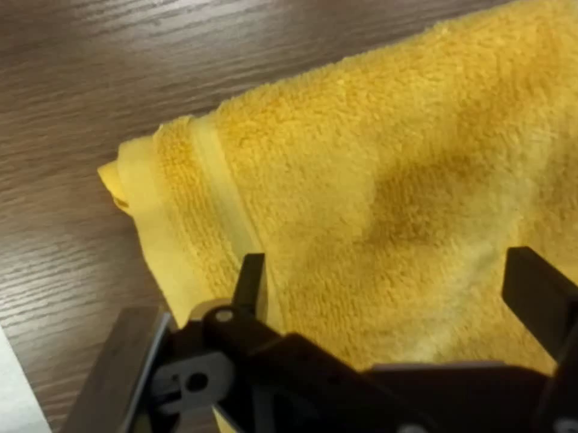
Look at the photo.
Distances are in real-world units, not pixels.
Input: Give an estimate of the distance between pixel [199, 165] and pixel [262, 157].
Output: The distance of pixel [199, 165] from pixel [262, 157] is about 24 mm.
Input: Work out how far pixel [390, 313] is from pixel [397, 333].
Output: The straight-line distance between pixel [390, 313] and pixel [397, 333] is 9 mm.
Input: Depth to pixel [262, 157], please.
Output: Along the camera's viewing axis, pixel [262, 157] is 168 mm out.
